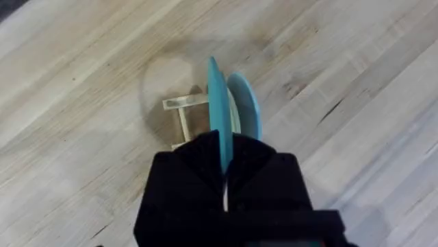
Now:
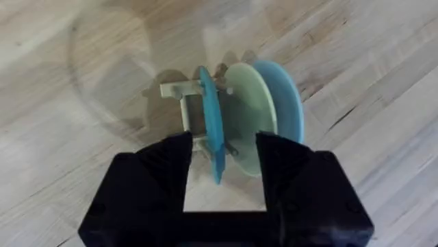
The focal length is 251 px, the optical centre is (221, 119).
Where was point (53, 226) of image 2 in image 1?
[97, 214]
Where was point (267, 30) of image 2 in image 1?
[250, 45]
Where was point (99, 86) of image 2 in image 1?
[126, 102]
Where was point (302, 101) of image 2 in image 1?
[289, 99]
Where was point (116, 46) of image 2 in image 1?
[136, 72]
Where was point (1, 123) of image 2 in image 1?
[62, 134]
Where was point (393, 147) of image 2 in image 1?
[390, 135]
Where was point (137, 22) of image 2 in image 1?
[149, 53]
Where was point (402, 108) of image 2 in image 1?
[392, 97]
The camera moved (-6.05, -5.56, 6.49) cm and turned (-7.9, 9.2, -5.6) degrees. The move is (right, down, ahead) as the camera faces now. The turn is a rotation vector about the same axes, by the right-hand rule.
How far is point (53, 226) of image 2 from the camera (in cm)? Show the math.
Same point in image 1: (97, 214)
Lens distortion: small
Without the rotation = (97, 214) rotated by (7.9, -9.2, 5.6) degrees = (41, 168)
Parallax in y = 168 - 226 = -58 px
Pixels from centre = 168 - 119 = 49 px
Depth = (focal length * move down - pixels from centre * move ahead) / parallax = (251 * (-5.56) - 49 * 6.49) / (-58) = (-1395.56 - 318.01) / (-58) = -1713.57 / (-58) = 29.5 cm
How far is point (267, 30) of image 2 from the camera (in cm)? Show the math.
Same point in image 1: (250, 45)
Lens distortion: small
Without the rotation = (250, 45) rotated by (7.9, -9.2, 5.6) degrees = (219, 8)
Parallax in x = 219 - 267 = -48 px
Pixels from centre = 219 - 221 = -2 px
Depth = (focal length * move right - pixels from centre * move ahead) / parallax = (251 * (-6.05) - (-2) * 6.49) / (-48) = (-1518.55 - (-12.98)) / (-48) = -1505.57 / (-48) = 31.4 cm
